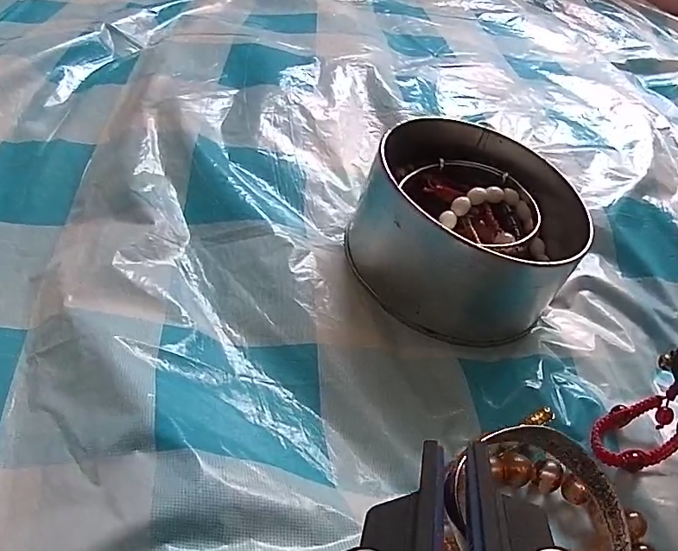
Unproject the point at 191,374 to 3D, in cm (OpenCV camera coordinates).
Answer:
(-4.7, 3.0, 16.1)

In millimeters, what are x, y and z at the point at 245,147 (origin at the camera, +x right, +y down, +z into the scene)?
(-46, -61, 250)

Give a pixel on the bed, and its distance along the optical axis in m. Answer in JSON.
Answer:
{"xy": [18, 298], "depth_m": 0.175}

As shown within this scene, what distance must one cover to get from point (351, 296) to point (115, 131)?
149mm

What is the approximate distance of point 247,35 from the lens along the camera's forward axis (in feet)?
1.10

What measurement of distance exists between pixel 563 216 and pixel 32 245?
232 mm

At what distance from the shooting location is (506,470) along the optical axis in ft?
0.52

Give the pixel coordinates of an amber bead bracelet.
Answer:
(554, 475)

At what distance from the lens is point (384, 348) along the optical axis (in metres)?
0.19

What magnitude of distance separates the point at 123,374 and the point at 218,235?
0.263ft

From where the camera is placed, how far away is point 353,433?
167mm

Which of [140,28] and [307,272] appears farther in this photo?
[140,28]

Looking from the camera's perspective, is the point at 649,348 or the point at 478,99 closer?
the point at 649,348

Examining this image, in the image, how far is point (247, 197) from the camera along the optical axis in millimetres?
227

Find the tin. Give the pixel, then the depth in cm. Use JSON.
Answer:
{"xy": [467, 255], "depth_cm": 18.1}

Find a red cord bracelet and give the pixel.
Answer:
[631, 440]

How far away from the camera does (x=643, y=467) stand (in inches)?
6.32

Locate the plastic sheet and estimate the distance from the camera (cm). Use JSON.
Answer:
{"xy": [191, 125], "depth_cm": 24.6}

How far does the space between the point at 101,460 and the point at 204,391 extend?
0.04 metres

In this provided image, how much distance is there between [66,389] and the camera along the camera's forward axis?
5.75 inches

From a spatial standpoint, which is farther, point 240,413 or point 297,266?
point 297,266

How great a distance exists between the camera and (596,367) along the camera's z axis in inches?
8.22
